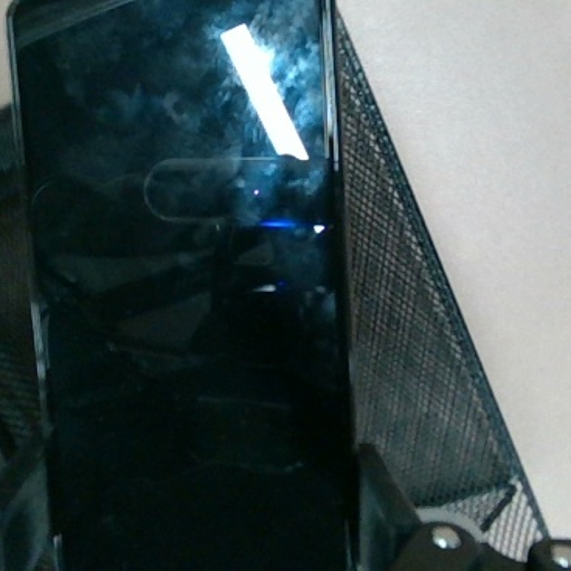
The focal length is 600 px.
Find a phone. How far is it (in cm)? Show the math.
Position in the image: (174, 95)
Endpoints: (33, 298), (343, 283)
Apparent span = sqrt((343 - 33)^2 + (298 - 283)^2) = 310 px
Real span ≈ 6.4 cm
Distance from the camera = focal length * real span / apparent span = 600 * 6.4 / 310 = 12.4 cm
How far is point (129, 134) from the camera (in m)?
0.120
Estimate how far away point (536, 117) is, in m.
0.276
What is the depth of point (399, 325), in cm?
30.0
